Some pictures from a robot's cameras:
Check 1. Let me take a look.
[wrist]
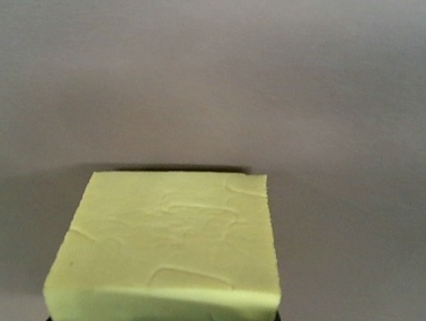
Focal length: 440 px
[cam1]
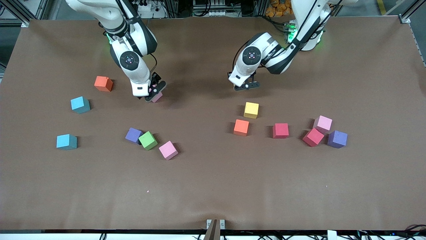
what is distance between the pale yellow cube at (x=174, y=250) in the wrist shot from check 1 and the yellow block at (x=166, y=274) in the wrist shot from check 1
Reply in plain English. That's roughly 0.9 cm.
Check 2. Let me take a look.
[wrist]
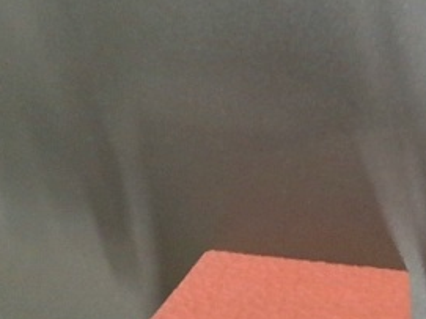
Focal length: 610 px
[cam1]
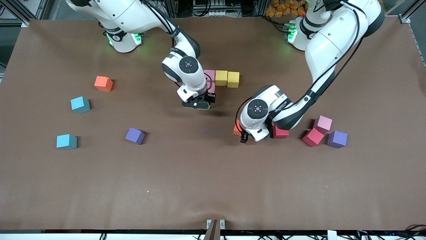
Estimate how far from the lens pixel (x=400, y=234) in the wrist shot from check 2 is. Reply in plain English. That's 16.7 cm.
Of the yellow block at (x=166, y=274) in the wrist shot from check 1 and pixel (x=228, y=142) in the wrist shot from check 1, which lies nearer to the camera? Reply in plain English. The yellow block at (x=166, y=274) in the wrist shot from check 1 is closer.
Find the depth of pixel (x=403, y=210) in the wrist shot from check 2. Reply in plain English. The depth is 16.6 cm.
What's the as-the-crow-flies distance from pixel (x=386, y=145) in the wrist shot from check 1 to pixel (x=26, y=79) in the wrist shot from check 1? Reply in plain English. Around 13.5 cm, point to point.
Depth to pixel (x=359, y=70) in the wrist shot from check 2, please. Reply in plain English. Pixel (x=359, y=70) in the wrist shot from check 2 sits about 16.1 cm away.
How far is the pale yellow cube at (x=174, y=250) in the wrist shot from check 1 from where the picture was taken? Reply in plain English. It's roughly 12.5 cm from the lens.
